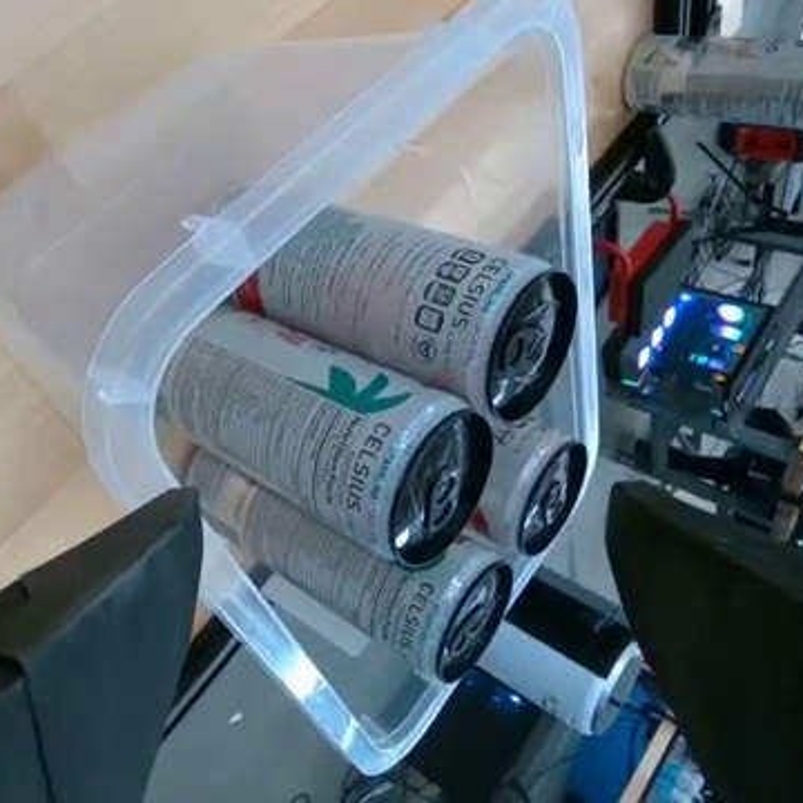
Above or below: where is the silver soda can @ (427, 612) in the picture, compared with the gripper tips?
Below.

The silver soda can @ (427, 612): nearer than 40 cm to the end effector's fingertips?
Yes.

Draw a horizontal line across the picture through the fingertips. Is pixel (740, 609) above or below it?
Below.

